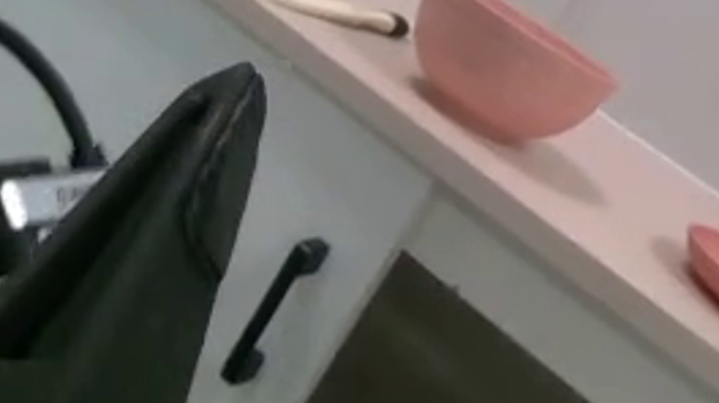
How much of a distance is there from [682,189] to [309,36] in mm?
462

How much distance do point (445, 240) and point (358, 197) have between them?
0.199ft

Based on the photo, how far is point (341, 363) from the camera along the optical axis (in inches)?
21.10

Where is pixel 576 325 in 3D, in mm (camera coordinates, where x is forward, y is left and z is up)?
(447, -109, -64)

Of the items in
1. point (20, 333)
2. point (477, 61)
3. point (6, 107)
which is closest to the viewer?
point (20, 333)

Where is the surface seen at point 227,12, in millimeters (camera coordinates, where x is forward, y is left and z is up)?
(557, 78, 115)

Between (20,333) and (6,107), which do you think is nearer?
(20,333)

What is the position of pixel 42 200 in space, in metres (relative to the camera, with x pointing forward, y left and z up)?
(0.230, 0.073, 0.001)

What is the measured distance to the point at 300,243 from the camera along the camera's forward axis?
0.531 m

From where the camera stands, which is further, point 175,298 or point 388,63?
point 388,63

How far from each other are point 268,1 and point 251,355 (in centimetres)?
21.1

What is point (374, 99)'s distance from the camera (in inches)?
19.67

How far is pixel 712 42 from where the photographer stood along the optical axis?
3.137 feet

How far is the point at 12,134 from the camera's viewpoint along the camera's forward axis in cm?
66.8

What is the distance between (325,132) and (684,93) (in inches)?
23.56

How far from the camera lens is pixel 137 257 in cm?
9.5

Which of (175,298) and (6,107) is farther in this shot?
(6,107)

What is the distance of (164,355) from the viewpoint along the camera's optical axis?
10.0 cm

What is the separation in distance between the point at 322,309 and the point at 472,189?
12.2 centimetres

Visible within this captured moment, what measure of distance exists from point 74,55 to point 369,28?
195 mm

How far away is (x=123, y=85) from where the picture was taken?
613 mm

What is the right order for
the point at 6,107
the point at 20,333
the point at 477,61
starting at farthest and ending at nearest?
the point at 6,107 → the point at 477,61 → the point at 20,333

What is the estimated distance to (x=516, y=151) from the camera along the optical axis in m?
0.571
